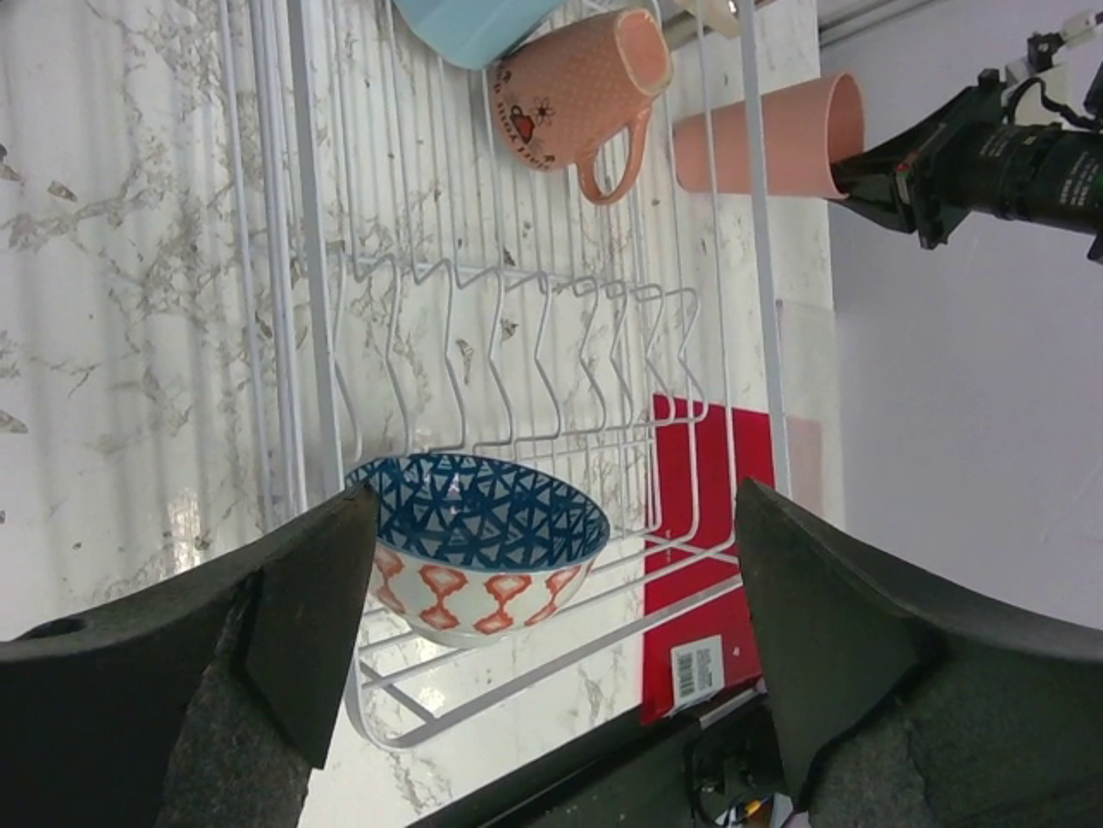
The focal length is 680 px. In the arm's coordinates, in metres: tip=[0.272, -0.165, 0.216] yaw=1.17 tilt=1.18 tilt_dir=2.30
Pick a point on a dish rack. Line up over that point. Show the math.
Dish rack: at (461, 306)
Where the gripper would land: (219, 500)
Gap right in the picture ≈ 0.127 m
Gap up in the picture ≈ 0.110 m
Picture right, in the arm's axes = (cos(yaw), sin(yaw)) = (cos(1.17), sin(1.17)) = (0.390, 0.921)
Picture up, in the arm's axes = (-sin(yaw), cos(yaw)) = (-0.921, 0.390)
Move = gap right * picture right + gap up * picture up = 0.127 * (0.390, 0.921) + 0.110 * (-0.921, 0.390) = (-0.052, 0.160) m
Goal = tip + move = (0.272, -0.165) + (-0.052, 0.160) = (0.220, -0.005) m
Length of the move = sqrt((-0.052)^2 + 0.160^2) = 0.168 m
Lined up to begin with (within 0.02 m)? 0.168 >= 0.02, so no
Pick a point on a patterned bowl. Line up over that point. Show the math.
Patterned bowl: at (488, 544)
Where the gripper would land: (219, 500)
Gap right in the picture ≈ 0.114 m
Gap up in the picture ≈ -0.022 m
Picture right, in the arm's axes = (cos(yaw), sin(yaw)) = (cos(1.17), sin(1.17)) = (0.390, 0.921)
Picture up, in the arm's axes = (-sin(yaw), cos(yaw)) = (-0.921, 0.390)
Move = gap right * picture right + gap up * picture up = 0.114 * (0.390, 0.921) + (-0.022) * (-0.921, 0.390) = (0.065, 0.096) m
Goal = tip + move = (0.272, -0.165) + (0.065, 0.096) = (0.337, -0.069) m
Length of the move = sqrt(0.065^2 + 0.096^2) = 0.116 m
Lined up to begin with (within 0.02 m)? 0.116 >= 0.02, so no
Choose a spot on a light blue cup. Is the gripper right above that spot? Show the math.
Light blue cup: at (469, 33)
Where the gripper would land: (219, 500)
Gap right in the picture ≈ 0.091 m
Gap up in the picture ≈ 0.237 m
Picture right, in the arm's axes = (cos(yaw), sin(yaw)) = (cos(1.17), sin(1.17)) = (0.390, 0.921)
Picture up, in the arm's axes = (-sin(yaw), cos(yaw)) = (-0.921, 0.390)
Move = gap right * picture right + gap up * picture up = 0.091 * (0.390, 0.921) + 0.237 * (-0.921, 0.390) = (-0.183, 0.176) m
Goal = tip + move = (0.272, -0.165) + (-0.183, 0.176) = (0.089, 0.011) m
Length of the move = sqrt((-0.183)^2 + 0.176^2) = 0.254 m
Lined up (within 0.02 m)? 0.254 >= 0.02, so no
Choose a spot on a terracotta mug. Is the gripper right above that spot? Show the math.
Terracotta mug: at (579, 85)
Where the gripper would land: (219, 500)
Gap right in the picture ≈ 0.132 m
Gap up in the picture ≈ 0.210 m
Picture right, in the arm's axes = (cos(yaw), sin(yaw)) = (cos(1.17), sin(1.17)) = (0.390, 0.921)
Picture up, in the arm's axes = (-sin(yaw), cos(yaw)) = (-0.921, 0.390)
Move = gap right * picture right + gap up * picture up = 0.132 * (0.390, 0.921) + 0.210 * (-0.921, 0.390) = (-0.142, 0.203) m
Goal = tip + move = (0.272, -0.165) + (-0.142, 0.203) = (0.130, 0.038) m
Length of the move = sqrt((-0.142)^2 + 0.203^2) = 0.248 m
Lined up (within 0.02 m)? 0.248 >= 0.02, so no
